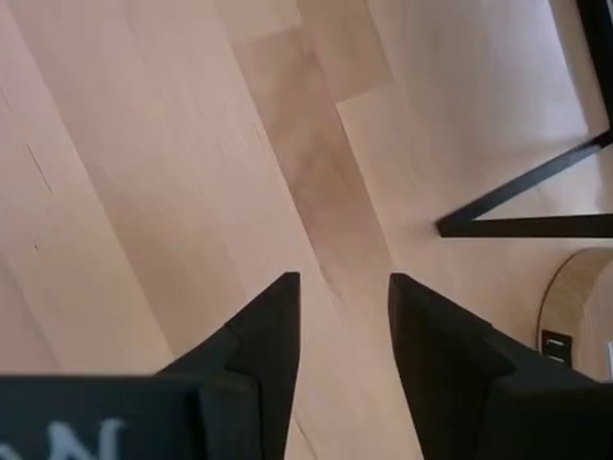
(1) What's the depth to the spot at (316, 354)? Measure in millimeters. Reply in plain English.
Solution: Seen from the camera, the spot at (316, 354) lies at a depth of 242 mm.
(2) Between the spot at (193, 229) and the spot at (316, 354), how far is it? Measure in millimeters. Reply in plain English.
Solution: The spot at (193, 229) lies at a distance from the spot at (316, 354) of about 101 mm.
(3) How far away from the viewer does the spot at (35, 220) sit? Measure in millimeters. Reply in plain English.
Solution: The spot at (35, 220) is at a depth of 191 mm.
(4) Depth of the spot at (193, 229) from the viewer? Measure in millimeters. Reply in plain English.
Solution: The estimated depth of the spot at (193, 229) from the camera is 218 mm.
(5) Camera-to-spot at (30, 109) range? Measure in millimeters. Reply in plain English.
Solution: The camera depth at the spot at (30, 109) is 192 mm.
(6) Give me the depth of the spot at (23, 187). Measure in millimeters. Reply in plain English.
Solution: The camera sees the spot at (23, 187) at a depth of 190 mm.
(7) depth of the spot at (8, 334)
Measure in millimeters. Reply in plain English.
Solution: The spot at (8, 334) has a depth from the camera of 186 mm.
